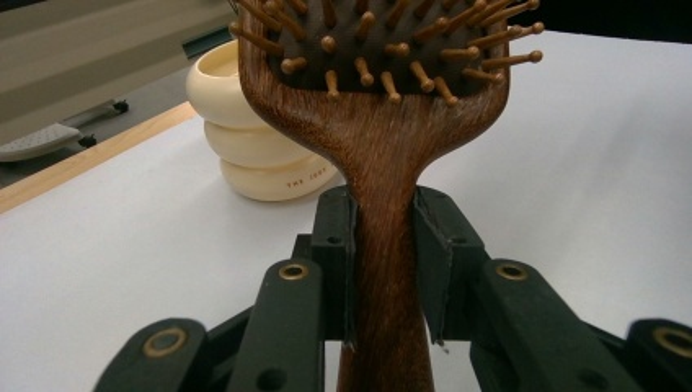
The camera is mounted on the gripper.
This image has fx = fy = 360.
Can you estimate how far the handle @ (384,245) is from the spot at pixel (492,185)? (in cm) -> approx. 19.9cm
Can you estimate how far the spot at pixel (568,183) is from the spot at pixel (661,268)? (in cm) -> approx. 7.7cm
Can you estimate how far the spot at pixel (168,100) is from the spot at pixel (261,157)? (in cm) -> approx. 198.4cm
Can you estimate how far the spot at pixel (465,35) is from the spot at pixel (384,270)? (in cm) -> approx. 6.3cm
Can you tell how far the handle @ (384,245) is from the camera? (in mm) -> approx. 88mm
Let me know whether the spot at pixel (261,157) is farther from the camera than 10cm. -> yes
